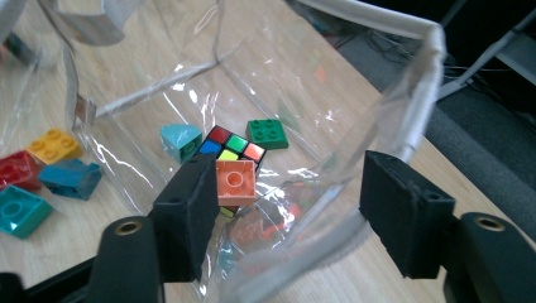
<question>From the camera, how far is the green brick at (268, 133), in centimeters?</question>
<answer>31.7</answer>
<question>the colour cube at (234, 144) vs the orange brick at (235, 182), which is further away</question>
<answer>colour cube</answer>
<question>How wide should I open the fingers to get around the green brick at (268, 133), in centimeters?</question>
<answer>4.6</answer>
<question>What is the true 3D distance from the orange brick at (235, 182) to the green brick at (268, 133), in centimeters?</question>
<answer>11.2</answer>
